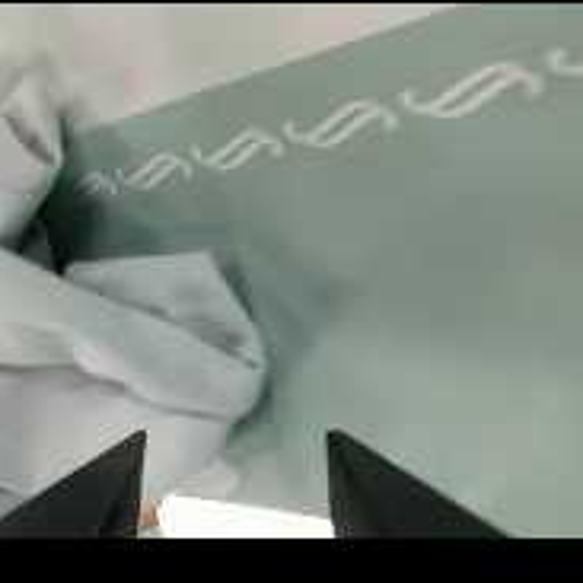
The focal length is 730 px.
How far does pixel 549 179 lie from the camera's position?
171mm

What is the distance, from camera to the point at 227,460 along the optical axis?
0.26m

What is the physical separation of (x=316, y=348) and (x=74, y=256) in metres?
0.11

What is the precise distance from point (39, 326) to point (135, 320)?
36 millimetres

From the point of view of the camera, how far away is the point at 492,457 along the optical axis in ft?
0.65

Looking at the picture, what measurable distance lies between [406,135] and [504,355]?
60mm

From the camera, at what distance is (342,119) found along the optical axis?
0.20 m

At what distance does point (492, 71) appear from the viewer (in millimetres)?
172

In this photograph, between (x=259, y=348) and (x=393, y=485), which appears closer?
(x=393, y=485)

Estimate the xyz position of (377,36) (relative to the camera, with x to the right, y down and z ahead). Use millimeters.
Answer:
(21, -63, 185)

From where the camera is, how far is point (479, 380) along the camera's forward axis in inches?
7.60

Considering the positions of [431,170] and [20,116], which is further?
[20,116]

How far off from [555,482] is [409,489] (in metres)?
0.05

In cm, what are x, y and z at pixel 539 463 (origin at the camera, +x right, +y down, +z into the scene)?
(6.2, 4.3, 18.9)

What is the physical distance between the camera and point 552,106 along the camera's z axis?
0.546ft

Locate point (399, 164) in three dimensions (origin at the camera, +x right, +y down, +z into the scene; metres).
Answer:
(0.027, -0.033, 0.191)

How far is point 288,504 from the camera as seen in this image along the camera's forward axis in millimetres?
244

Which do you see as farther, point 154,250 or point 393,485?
point 154,250

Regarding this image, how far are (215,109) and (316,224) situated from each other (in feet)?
0.16

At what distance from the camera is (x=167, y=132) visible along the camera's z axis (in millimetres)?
233

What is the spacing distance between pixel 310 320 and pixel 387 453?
4.5 centimetres
